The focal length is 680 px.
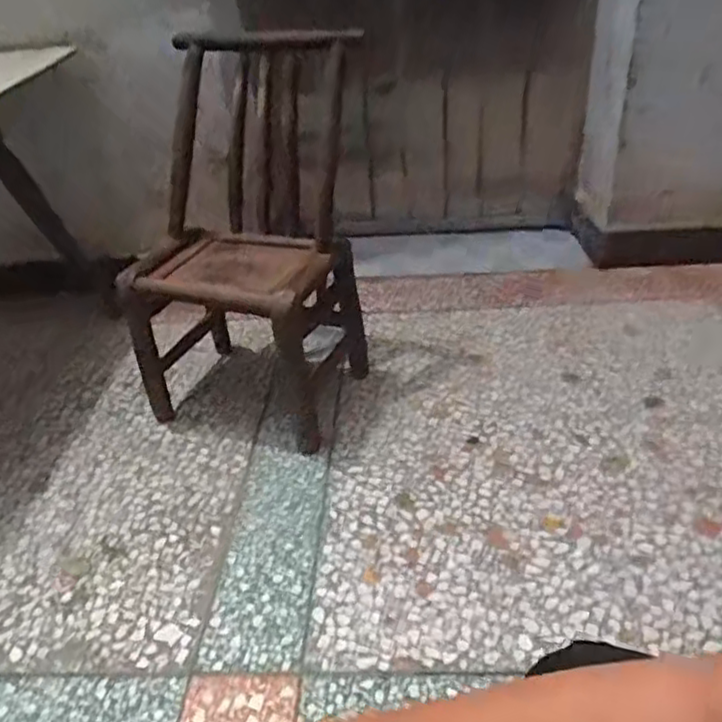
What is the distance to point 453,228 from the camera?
6.579ft

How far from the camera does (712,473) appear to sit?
112.6 cm

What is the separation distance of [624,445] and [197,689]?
31.75 inches

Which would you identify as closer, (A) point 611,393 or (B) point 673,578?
(B) point 673,578

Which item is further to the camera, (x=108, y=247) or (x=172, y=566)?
(x=108, y=247)

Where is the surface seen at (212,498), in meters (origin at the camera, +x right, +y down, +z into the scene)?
(-0.254, 0.235, 1.161)

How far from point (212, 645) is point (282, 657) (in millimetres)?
104

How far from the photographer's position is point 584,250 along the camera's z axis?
182.6cm

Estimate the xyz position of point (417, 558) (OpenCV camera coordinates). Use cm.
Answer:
(8.6, 30.1, 103.4)

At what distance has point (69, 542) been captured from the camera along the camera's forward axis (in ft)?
3.643

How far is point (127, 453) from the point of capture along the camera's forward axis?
1270mm

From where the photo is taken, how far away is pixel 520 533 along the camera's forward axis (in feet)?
3.474

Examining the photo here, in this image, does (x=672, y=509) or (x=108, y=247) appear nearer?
(x=672, y=509)

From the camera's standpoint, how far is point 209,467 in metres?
1.223

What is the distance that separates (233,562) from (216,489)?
16.9 centimetres

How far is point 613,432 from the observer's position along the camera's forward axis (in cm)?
123.7

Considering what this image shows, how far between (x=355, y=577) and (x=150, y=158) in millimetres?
1005

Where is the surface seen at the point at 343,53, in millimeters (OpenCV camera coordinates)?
(-31, -542, 1196)

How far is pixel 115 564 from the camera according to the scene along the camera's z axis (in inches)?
42.23

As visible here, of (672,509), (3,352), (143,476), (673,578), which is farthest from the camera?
(3,352)

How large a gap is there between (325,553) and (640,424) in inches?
24.91

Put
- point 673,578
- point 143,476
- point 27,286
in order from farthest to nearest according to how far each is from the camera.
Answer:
1. point 27,286
2. point 143,476
3. point 673,578

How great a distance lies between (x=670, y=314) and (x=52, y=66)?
4.522 feet
